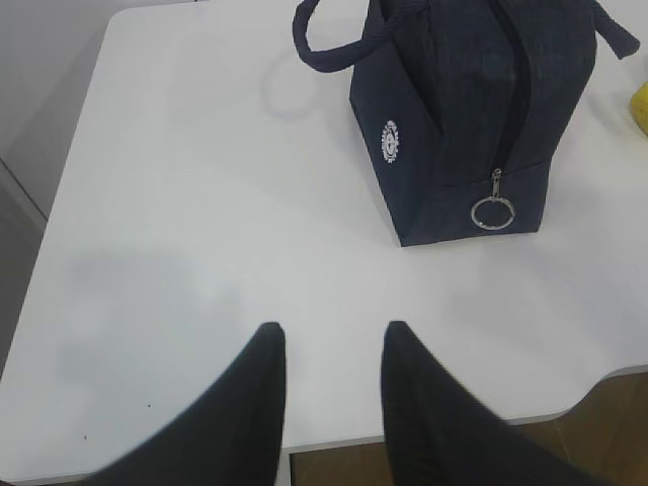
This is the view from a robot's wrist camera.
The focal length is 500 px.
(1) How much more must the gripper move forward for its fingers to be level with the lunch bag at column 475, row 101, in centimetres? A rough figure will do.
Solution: About 22 centimetres along the axis.
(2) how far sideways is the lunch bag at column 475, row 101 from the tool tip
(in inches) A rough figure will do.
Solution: My estimate is 4 inches to the right.
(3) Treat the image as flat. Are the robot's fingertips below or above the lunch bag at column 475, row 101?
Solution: In the image, the robot's fingertips are below the lunch bag at column 475, row 101.
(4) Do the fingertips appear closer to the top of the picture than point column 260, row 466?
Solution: Yes.
